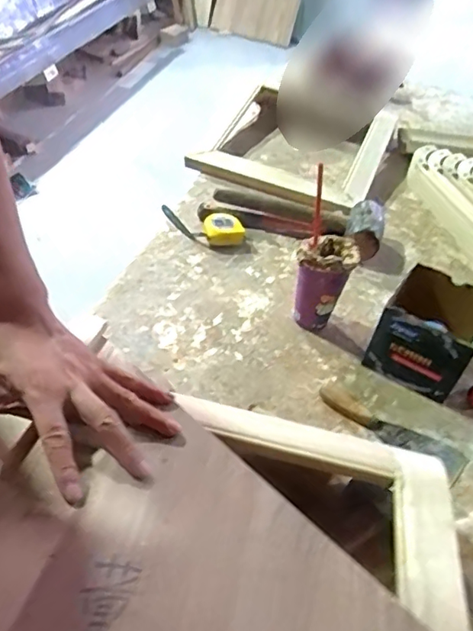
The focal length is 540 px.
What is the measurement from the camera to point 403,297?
817 millimetres

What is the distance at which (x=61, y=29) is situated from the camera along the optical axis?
2.198 meters

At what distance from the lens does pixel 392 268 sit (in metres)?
0.943

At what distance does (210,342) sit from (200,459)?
0.333 metres

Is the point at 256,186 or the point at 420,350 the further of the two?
the point at 256,186

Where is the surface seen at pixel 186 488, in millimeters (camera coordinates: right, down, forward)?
(-41, 142, 425)

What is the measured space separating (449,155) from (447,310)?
42.5 centimetres

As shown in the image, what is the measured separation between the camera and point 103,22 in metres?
2.335

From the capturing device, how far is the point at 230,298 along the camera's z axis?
33.52 inches

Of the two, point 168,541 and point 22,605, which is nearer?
point 22,605

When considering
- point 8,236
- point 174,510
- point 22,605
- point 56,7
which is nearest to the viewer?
point 22,605

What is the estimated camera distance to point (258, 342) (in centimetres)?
79.3

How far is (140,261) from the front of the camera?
889 mm

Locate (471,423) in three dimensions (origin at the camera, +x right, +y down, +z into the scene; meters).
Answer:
(0.315, 0.145, 0.708)

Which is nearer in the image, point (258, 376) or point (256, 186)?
point (258, 376)

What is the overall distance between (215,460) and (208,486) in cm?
3.0

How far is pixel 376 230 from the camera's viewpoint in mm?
913

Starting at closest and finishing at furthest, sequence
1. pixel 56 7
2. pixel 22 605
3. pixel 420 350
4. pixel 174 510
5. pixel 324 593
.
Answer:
pixel 22 605 → pixel 324 593 → pixel 174 510 → pixel 420 350 → pixel 56 7

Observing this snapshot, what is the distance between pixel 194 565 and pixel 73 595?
84mm

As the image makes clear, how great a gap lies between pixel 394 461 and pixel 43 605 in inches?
13.05

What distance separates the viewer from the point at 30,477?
0.417 m

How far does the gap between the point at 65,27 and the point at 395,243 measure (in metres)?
1.805

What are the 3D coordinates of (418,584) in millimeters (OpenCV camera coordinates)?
(141, 208, 394)
